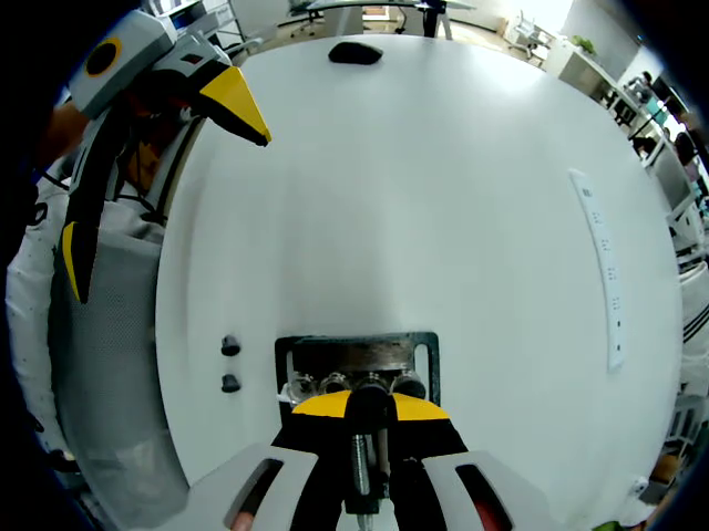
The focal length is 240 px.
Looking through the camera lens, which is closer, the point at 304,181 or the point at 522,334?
the point at 522,334

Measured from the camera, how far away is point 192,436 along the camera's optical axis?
0.167 meters

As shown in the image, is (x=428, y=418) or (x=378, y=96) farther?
(x=378, y=96)

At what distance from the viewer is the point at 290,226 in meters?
0.209

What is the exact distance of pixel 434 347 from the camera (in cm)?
18.1

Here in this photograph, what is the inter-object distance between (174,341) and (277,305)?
0.141 metres

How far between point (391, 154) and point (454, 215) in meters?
0.094

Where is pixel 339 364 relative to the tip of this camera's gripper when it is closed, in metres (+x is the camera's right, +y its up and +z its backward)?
(-0.021, 0.009, -0.017)

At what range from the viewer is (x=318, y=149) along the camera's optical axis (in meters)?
0.228

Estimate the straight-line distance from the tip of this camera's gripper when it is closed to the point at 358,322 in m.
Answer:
0.072

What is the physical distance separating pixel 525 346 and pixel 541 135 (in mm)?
323

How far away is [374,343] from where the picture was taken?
147 mm

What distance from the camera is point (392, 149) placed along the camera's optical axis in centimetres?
22.5

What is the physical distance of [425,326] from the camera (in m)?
0.189

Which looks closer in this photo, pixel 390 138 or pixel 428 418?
pixel 428 418

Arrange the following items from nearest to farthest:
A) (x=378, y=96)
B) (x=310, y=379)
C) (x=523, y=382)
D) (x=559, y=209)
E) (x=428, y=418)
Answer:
1. (x=428, y=418)
2. (x=310, y=379)
3. (x=523, y=382)
4. (x=559, y=209)
5. (x=378, y=96)

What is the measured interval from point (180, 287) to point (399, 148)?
0.287 metres

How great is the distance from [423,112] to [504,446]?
1.307 ft

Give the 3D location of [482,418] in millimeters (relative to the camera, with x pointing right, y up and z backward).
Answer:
(107, -126, -171)

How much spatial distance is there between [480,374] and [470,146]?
25.0 cm

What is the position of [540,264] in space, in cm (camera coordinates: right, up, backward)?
(18.3, 1.8, -19.8)

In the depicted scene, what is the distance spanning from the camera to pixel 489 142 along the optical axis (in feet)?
0.753

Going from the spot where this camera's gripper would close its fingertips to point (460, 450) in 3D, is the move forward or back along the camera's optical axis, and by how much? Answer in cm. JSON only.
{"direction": "back", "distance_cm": 6.9}

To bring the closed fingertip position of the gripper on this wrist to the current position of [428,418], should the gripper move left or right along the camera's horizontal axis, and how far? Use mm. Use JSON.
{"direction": "right", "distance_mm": 20}

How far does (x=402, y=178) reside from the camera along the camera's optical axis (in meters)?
0.217

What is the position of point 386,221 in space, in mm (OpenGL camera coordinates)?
(18, 55, -208)

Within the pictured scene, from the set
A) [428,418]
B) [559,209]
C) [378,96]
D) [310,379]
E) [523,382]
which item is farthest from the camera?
[378,96]
